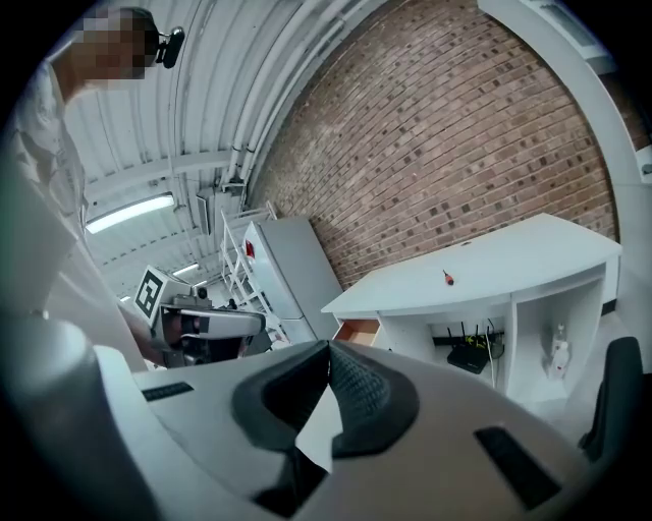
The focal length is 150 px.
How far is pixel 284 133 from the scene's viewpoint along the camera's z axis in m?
1.332

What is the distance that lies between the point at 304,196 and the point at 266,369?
64.08 inches

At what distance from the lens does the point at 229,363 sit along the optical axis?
6.2 centimetres

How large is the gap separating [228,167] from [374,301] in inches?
91.01

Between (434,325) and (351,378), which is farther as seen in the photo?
(434,325)

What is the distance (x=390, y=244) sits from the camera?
3.516 ft

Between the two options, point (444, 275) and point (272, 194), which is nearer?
point (444, 275)

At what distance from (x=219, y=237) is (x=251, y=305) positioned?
82.27 inches

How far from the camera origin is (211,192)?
1.888 m

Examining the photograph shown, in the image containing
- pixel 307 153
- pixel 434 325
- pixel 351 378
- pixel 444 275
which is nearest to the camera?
pixel 351 378

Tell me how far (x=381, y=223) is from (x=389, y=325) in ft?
2.318

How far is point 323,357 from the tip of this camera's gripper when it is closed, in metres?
0.016

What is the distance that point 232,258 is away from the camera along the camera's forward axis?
2.396m

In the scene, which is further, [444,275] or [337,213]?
[337,213]

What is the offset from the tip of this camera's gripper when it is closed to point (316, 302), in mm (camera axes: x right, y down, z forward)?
(-107, 276, 1173)

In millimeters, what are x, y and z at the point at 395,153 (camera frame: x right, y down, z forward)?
(416, -702, 798)

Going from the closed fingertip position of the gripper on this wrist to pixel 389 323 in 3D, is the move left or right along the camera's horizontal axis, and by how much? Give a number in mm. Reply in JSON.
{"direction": "right", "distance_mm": 295}

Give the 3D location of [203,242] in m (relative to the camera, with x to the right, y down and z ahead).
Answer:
(-3.455, -0.590, 3.477)

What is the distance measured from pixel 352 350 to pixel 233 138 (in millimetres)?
2504

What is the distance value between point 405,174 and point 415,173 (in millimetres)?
58

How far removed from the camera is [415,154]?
72.7 cm

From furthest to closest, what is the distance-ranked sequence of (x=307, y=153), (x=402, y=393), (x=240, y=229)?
(x=240, y=229), (x=307, y=153), (x=402, y=393)

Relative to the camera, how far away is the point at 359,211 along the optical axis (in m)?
1.148

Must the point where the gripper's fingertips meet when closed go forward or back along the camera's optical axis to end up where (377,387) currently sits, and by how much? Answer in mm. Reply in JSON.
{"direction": "back", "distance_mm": 49}

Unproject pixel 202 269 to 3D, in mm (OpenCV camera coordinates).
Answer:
(-4126, 160, 4128)

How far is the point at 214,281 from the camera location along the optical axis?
4.295m

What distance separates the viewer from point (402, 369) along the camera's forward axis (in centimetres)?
6.3
